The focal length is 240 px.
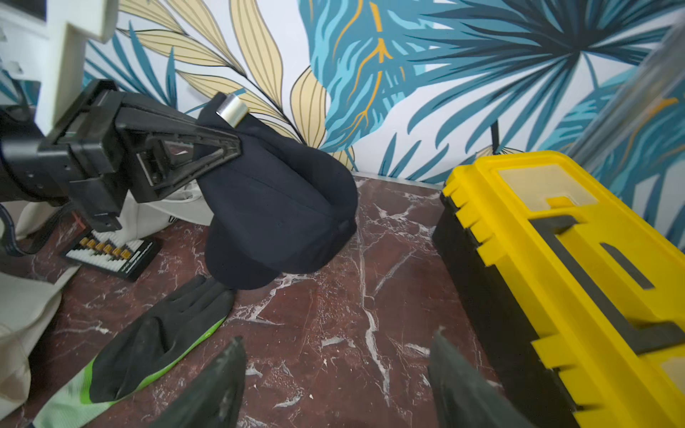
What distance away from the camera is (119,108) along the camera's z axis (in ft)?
0.547

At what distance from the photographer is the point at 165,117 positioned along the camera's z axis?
17.7cm

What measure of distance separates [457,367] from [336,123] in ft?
1.685

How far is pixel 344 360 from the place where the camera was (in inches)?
13.33

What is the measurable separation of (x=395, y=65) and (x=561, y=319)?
41.4cm

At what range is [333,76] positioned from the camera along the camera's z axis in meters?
0.468

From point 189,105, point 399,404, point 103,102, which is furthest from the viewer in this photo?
point 189,105

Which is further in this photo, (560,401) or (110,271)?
(110,271)

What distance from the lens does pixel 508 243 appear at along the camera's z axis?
0.276 metres

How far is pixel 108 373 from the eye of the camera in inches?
12.14

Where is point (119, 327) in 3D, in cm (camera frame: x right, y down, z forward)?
(-32.2, 16.2, 35.6)

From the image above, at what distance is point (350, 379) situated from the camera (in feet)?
1.067

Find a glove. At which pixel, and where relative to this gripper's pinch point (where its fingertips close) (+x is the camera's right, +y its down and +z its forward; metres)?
[155,333], offset (-0.253, 0.110, 0.240)

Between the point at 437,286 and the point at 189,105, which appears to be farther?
the point at 189,105

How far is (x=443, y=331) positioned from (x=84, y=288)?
0.575m

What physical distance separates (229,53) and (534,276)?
1.949 ft

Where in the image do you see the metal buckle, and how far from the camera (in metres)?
[231, 108], 0.192 metres

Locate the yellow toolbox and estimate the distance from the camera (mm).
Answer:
[555, 259], 237 mm

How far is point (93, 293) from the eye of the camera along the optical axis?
1.266 ft

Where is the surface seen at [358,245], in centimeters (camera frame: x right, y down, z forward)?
(4.0, 6.1, 45.4)
